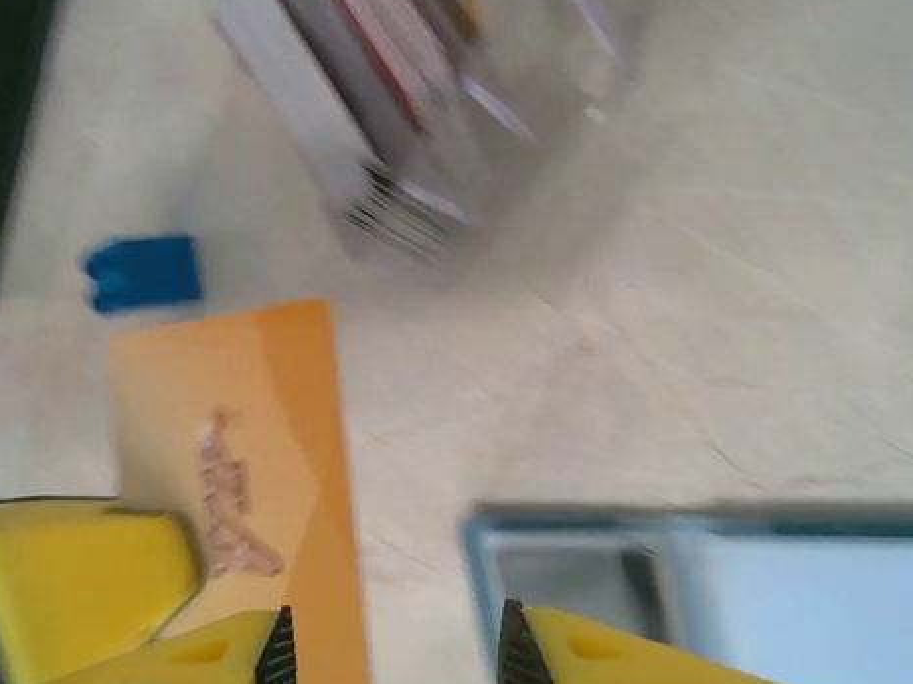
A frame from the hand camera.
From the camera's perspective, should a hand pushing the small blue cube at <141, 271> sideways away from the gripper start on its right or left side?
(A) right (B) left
(A) right
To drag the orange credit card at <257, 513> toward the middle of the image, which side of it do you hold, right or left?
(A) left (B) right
(B) right
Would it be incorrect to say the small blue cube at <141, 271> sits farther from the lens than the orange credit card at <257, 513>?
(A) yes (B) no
(B) no
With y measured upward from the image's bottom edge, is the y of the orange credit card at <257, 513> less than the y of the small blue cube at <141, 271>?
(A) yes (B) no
(A) yes
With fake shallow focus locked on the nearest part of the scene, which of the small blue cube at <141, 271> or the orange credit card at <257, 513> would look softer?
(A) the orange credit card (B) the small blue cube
(B) the small blue cube
